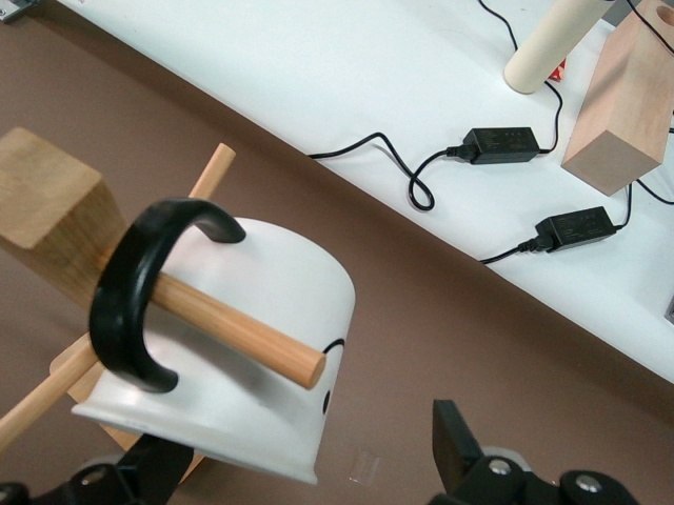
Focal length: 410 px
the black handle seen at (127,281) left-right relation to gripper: left
